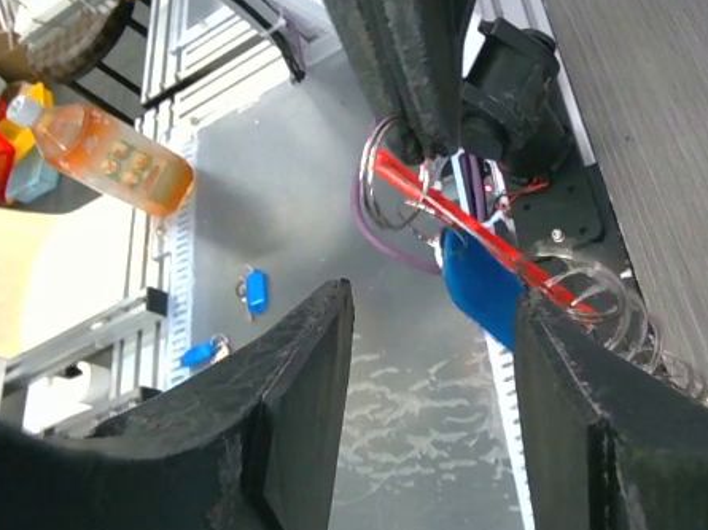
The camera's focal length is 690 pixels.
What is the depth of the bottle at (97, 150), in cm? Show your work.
Physical size ≈ 7.7 cm
Edges: (80, 182), (115, 119)
Size in the image = √((115 − 80)² + (182 − 119)²) = 72 px
Depth = focal length × physical size / size in the image = 690 × 7.7 / 72 = 73.8 cm
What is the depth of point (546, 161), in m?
0.565
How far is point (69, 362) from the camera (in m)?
0.809
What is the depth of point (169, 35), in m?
1.020
